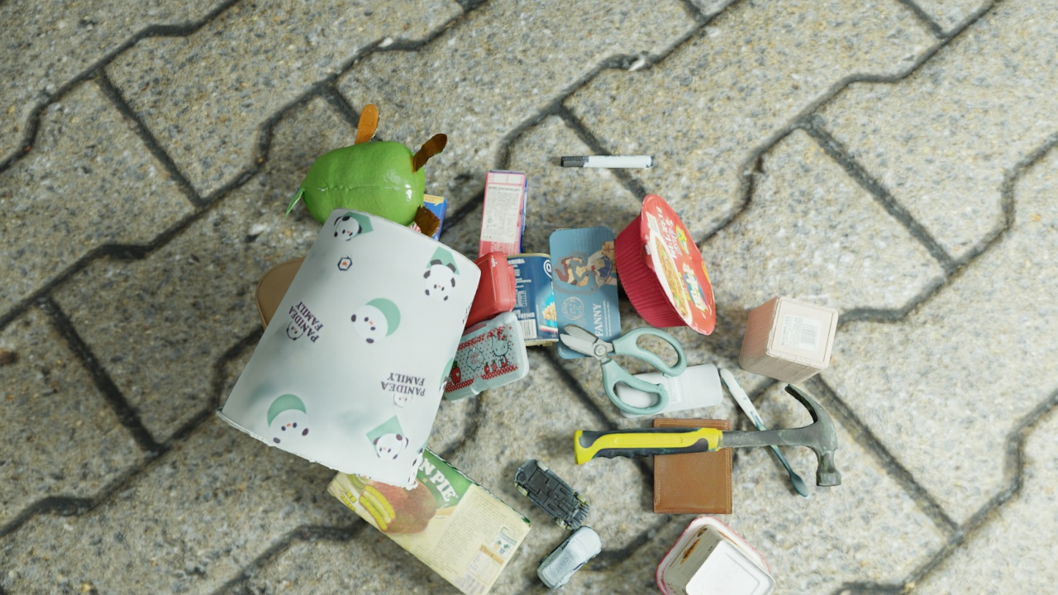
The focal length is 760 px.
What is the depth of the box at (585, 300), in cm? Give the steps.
Edges: (573, 228), (584, 357)
Real span ≈ 16.9 cm
Span in pixels = sqrt((584 - 573)^2 + (357 - 228)^2) = 129 px
Depth = focal length * real span / span in pixels = 760 * 16.9 / 129 = 99.6 cm
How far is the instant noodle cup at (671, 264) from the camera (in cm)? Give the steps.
Edges: (644, 199), (711, 333)
Real span ≈ 19.3 cm
Span in pixels = sqrt((711 - 644)^2 + (333 - 199)^2) = 150 px
Depth = focal length * real span / span in pixels = 760 * 19.3 / 150 = 97.8 cm
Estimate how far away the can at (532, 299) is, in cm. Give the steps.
Edges: (528, 253), (539, 344)
Real span ≈ 11.6 cm
Span in pixels = sqrt((539 - 528)^2 + (344 - 253)^2) = 92 px
Depth = focal length * real span / span in pixels = 760 * 11.6 / 92 = 95.8 cm
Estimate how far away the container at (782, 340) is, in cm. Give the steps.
Edges: (745, 329), (832, 351)
Real span ≈ 11.3 cm
Span in pixels = sqrt((832 - 745)^2 + (351 - 329)^2) = 90 px
Depth = focal length * real span / span in pixels = 760 * 11.3 / 90 = 95.4 cm
